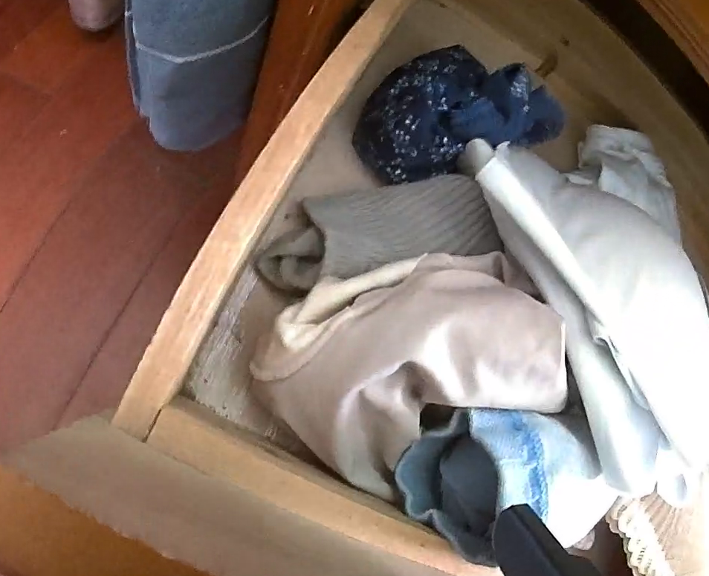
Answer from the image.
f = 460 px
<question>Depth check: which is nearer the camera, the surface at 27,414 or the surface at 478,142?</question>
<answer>surface at 478,142</answer>
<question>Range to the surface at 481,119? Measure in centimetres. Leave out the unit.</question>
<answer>19.6</answer>
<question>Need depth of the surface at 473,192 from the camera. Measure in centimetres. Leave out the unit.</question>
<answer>19.3</answer>
